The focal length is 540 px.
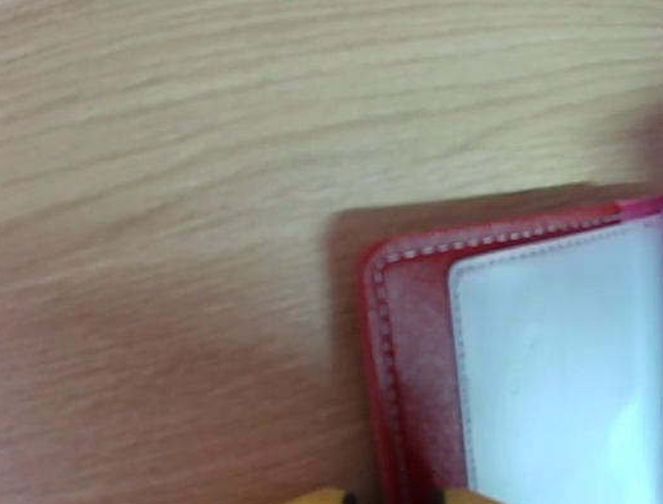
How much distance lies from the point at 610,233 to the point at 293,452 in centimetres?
7.5

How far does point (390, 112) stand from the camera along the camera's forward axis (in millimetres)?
91

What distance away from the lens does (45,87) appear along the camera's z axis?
0.247 ft

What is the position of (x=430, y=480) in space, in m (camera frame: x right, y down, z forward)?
(0.017, 0.042, 0.091)

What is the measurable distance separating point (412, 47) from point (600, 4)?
53 millimetres

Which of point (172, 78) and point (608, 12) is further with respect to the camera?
point (608, 12)

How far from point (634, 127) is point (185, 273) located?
4.02 inches

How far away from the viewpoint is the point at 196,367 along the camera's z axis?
8.5 centimetres

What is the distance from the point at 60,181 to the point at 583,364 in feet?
0.336

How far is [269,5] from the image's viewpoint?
8.4cm

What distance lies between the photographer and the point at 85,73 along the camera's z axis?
0.252 ft

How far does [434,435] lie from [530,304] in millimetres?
30

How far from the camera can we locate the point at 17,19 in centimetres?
7.2

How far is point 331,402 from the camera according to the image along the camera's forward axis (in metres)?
0.092

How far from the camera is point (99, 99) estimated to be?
7.8 cm

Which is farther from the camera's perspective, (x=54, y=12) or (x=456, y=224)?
(x=456, y=224)

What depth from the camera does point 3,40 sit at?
7.2 cm

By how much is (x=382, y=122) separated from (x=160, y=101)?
0.125 ft

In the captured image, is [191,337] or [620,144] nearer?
[191,337]

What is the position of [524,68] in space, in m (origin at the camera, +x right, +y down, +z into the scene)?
(0.038, -0.037, 0.099)

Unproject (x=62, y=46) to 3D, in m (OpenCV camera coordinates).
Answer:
(-0.046, -0.033, 0.075)
